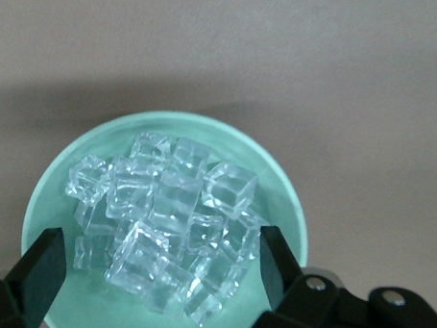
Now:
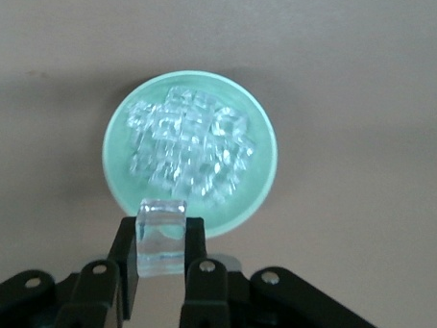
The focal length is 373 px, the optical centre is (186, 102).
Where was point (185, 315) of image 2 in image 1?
on the gripper
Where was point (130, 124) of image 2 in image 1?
[72, 192]
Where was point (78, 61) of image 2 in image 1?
[1, 90]
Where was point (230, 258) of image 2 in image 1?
out of view
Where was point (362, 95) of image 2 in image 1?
[424, 144]
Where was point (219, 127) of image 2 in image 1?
[213, 195]
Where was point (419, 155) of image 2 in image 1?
out of view
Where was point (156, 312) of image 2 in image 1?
out of view
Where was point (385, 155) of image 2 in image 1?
out of view
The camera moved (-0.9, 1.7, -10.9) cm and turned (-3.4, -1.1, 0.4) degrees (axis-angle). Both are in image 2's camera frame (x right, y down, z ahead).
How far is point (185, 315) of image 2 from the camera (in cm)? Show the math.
In image 1: it moves with the camera, so can't triangulate
Estimated depth ≈ 8.8 cm
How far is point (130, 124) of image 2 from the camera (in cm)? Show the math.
In image 1: (72, 192)
Lens distortion: small
With the camera's turn undone = (72, 192) rotated by (3.4, 1.1, -0.4) degrees = (82, 169)
Shift in x = 82 - 130 = -48 px
Pixels from centre = 82 - 186 = -104 px
Depth = (focal length · move right - pixels from centre · move ahead) / shift = (373 · (-0.9) - (-104) · (-10.9)) / (-48) = (-335.7 - 1133.6) / (-48) = -1469.3 / (-48) = 30.6 cm
